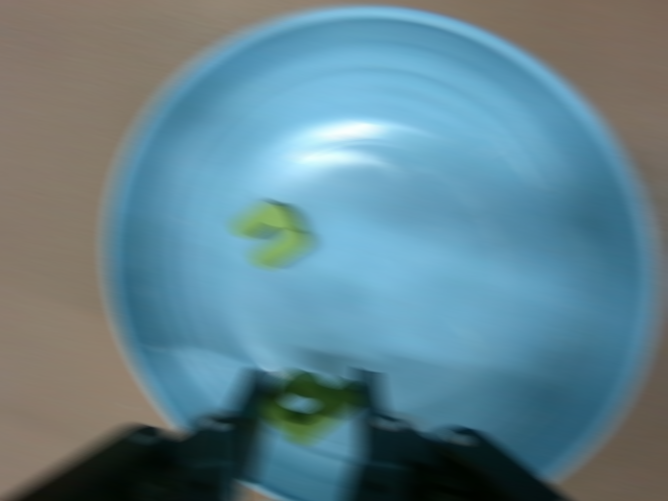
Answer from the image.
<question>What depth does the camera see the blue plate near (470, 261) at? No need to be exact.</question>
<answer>About 16 cm.</answer>
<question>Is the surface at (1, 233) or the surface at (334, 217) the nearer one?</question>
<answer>The surface at (334, 217).</answer>
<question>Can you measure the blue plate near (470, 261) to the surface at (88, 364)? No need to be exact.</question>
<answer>About 20 cm.</answer>
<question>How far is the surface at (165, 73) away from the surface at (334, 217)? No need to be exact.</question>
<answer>About 9 cm.</answer>
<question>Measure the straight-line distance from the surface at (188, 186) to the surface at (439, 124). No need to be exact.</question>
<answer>About 10 cm.</answer>
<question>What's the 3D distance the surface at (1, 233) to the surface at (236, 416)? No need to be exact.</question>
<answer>About 17 cm.</answer>
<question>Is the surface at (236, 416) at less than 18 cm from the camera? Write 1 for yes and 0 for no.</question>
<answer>1</answer>
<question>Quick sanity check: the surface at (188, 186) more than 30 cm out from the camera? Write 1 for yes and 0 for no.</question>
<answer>0</answer>
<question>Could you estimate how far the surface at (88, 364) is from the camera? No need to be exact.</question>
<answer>About 22 cm.</answer>
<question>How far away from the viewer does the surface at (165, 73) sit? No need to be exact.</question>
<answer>About 16 cm.</answer>
